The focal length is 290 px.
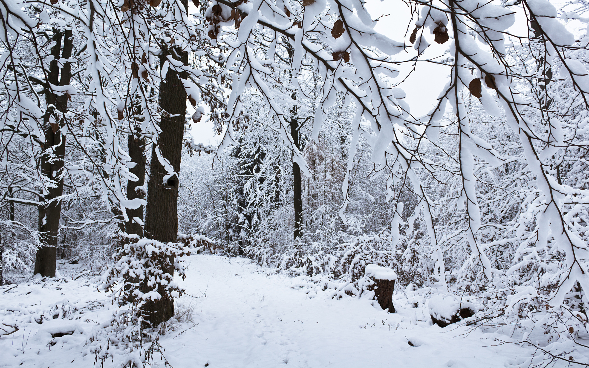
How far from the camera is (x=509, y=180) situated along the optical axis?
600 cm

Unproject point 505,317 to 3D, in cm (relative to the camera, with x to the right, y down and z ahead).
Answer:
(281, 178, 390)

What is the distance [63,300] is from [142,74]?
197 inches

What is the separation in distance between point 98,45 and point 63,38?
8986 mm

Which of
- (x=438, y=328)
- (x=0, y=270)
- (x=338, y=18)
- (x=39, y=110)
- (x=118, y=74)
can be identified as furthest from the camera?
(x=0, y=270)

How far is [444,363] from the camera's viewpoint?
3266 mm

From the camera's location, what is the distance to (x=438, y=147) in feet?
3.91

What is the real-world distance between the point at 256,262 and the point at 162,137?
9.65m

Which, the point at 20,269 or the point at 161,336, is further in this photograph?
the point at 20,269

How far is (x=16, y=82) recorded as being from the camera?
181cm

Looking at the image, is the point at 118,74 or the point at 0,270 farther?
the point at 0,270

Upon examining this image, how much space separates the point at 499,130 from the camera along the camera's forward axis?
718cm

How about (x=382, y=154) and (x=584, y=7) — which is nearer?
(x=382, y=154)

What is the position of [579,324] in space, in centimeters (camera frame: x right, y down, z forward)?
(326, 161, 335)

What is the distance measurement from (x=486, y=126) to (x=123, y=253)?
8.43m

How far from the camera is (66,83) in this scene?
292 inches

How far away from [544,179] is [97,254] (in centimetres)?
1575

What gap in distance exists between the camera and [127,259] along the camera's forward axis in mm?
3676

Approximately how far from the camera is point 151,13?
7.36 ft

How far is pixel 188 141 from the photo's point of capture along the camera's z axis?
4996 mm

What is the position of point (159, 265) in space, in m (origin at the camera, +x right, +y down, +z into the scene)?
(-1.79, 1.09, 3.89)

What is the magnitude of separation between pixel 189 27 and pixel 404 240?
8135 mm

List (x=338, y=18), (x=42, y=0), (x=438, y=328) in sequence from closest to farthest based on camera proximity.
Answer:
1. (x=338, y=18)
2. (x=42, y=0)
3. (x=438, y=328)
